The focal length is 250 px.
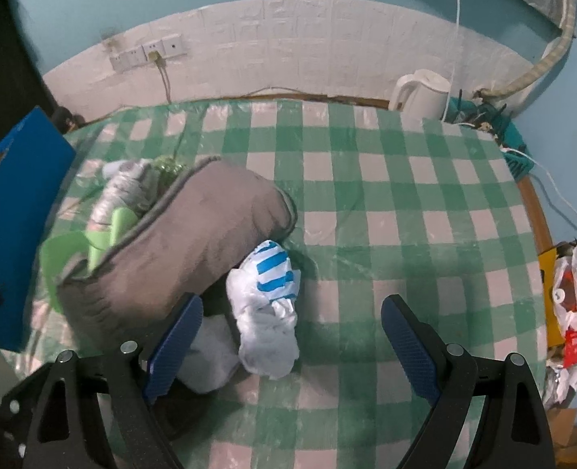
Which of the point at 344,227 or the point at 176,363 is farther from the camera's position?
the point at 344,227

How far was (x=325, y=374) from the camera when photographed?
0.546 ft

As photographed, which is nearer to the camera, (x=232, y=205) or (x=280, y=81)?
(x=232, y=205)

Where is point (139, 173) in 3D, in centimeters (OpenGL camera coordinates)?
(-13.6, 5.5, -19.5)

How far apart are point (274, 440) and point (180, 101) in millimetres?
1078

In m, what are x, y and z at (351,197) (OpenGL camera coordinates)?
(0.062, 0.036, -0.237)

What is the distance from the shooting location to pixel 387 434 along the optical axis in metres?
0.135

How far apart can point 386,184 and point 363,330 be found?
0.147m

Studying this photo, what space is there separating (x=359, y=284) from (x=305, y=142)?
15.9 centimetres

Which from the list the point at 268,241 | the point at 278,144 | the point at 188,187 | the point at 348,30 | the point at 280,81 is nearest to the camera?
the point at 268,241

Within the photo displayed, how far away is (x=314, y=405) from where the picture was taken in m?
0.153

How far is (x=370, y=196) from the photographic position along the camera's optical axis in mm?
236

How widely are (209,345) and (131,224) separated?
4.86 inches

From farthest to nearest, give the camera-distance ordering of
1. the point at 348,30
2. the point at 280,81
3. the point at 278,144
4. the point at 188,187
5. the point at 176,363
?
the point at 280,81
the point at 348,30
the point at 278,144
the point at 188,187
the point at 176,363

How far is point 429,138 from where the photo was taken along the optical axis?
0.833ft

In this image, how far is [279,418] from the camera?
147mm

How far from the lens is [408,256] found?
0.208 meters

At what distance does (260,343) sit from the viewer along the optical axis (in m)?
0.151

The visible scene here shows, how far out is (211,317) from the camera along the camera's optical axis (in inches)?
6.70

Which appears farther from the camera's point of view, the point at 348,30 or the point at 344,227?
the point at 348,30

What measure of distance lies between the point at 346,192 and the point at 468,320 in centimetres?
17.2

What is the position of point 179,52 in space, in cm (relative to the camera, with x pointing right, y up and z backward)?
(-38.1, 63.1, -63.9)

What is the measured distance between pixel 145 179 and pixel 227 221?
0.325 ft
